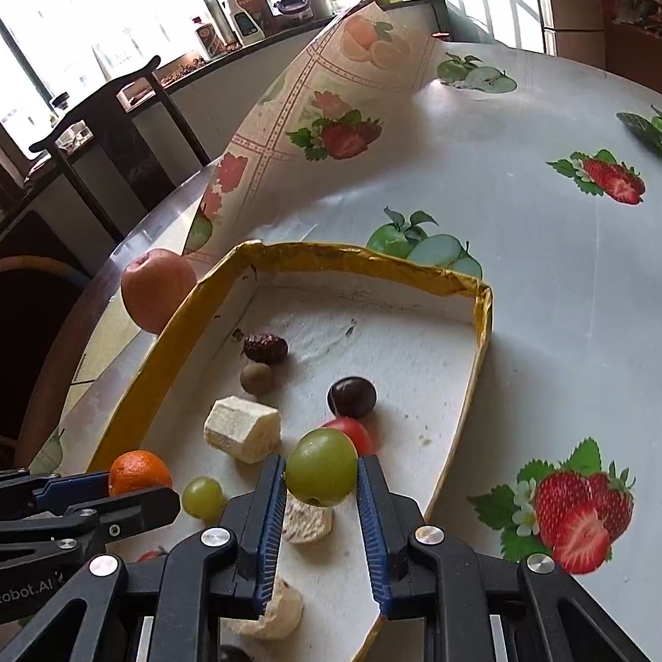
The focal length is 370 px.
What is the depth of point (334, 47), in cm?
28.8
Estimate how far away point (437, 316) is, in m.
0.23
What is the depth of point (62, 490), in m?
0.14
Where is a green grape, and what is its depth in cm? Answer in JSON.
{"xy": [320, 470], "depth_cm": 11.3}
